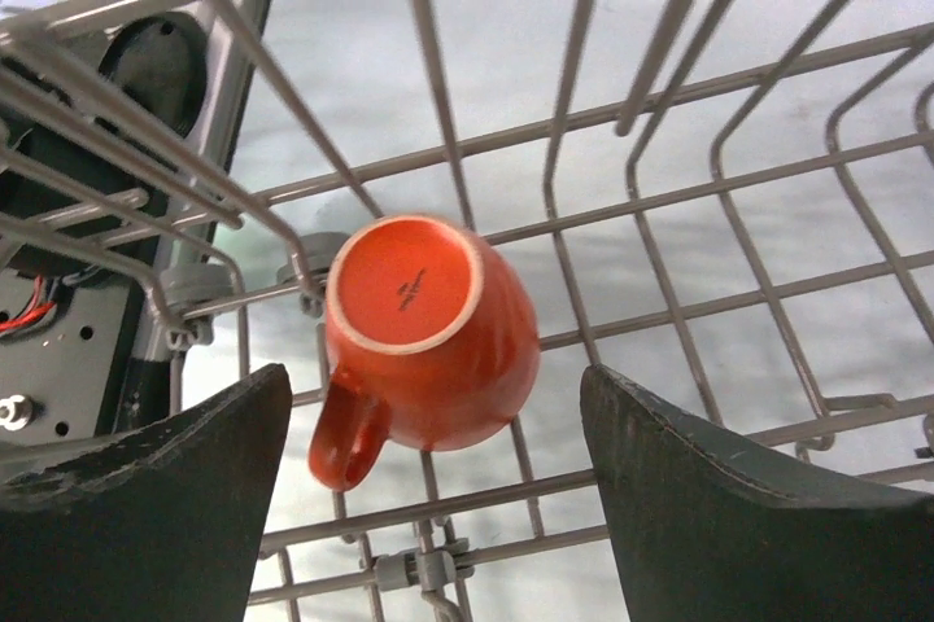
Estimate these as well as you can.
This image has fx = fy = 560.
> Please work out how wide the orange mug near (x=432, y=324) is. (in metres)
0.053
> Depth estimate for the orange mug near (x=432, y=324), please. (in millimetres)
121
